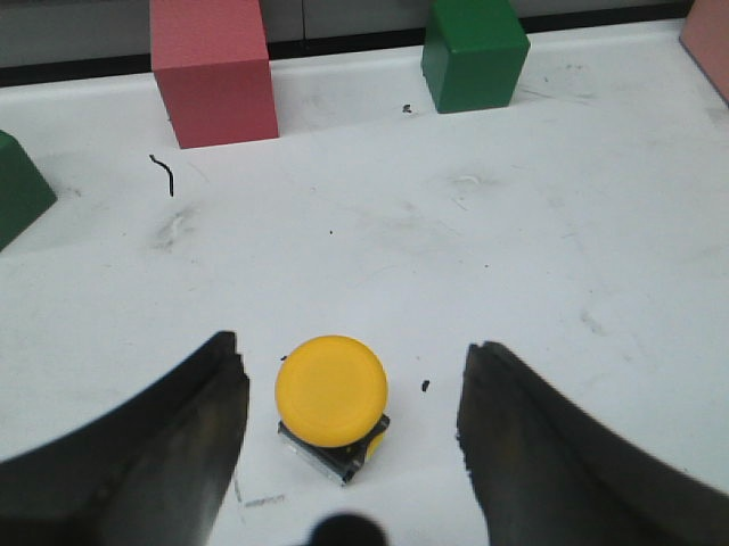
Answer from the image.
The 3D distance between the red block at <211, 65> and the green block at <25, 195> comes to 4.6 in.
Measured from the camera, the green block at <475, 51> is 12.7 in away.
